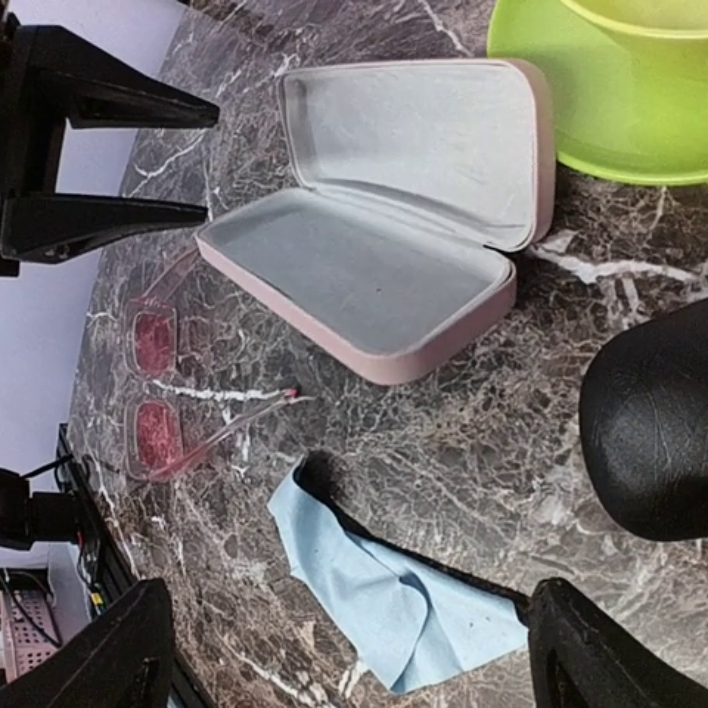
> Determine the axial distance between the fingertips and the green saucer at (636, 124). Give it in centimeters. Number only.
10.3
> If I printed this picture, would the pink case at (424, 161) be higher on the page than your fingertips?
Yes.
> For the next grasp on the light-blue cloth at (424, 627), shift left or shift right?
right
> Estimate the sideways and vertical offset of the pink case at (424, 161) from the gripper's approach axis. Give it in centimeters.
3.0 to the right and 7.4 up
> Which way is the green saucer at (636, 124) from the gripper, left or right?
right
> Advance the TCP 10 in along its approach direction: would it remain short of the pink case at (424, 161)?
No.
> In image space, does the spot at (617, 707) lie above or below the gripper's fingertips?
Below.
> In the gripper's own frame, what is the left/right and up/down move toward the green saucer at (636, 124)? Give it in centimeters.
10.0 to the right and 9.7 up
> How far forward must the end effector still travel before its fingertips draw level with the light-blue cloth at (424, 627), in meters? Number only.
0.056
